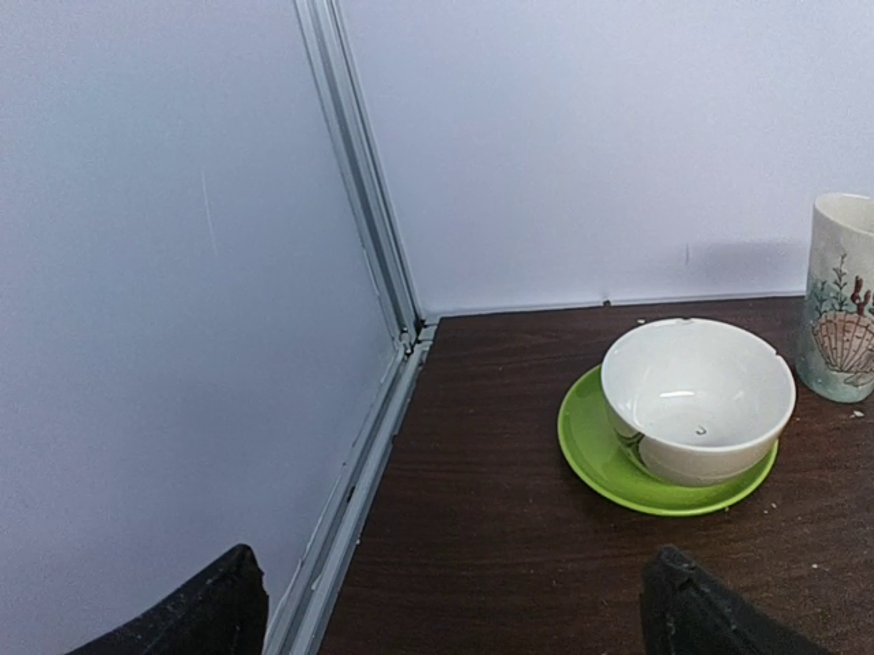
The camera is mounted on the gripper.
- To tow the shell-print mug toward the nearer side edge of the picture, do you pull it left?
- No.
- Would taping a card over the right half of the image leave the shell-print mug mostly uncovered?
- No.
